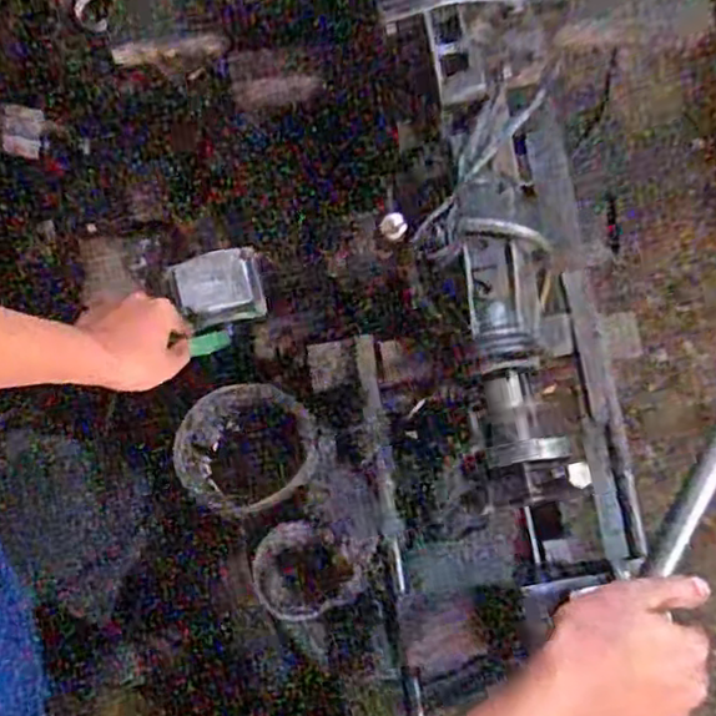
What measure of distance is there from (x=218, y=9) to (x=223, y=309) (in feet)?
1.04

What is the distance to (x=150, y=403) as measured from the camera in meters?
0.73

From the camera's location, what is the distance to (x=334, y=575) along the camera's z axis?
69.9 cm

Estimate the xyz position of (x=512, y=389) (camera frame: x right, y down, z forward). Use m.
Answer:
(0.120, 0.029, 0.680)

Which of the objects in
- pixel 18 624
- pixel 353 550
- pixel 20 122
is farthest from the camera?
pixel 20 122

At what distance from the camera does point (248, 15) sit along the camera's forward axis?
2.803 feet

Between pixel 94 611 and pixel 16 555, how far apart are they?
0.08 m

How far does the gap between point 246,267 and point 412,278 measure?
0.17m

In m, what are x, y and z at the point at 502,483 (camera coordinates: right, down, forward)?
(0.114, 0.105, 0.680)

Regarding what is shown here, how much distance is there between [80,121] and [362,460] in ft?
1.90

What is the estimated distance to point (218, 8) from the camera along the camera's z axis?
865 mm

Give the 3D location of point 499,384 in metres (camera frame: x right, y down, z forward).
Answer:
(0.111, 0.025, 0.685)

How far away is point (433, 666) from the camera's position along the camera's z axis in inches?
25.98

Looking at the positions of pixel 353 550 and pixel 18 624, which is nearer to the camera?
pixel 18 624

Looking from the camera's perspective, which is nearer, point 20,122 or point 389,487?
point 389,487

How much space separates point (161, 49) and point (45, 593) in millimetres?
575

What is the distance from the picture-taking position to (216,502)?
0.71 m

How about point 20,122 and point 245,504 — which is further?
point 20,122

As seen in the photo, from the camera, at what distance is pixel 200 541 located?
0.70 m

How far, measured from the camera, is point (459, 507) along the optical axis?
2.268ft

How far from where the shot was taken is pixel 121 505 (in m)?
0.69

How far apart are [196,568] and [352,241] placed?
32.9cm

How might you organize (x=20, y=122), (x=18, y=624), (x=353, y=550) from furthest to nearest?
(x=20, y=122), (x=353, y=550), (x=18, y=624)
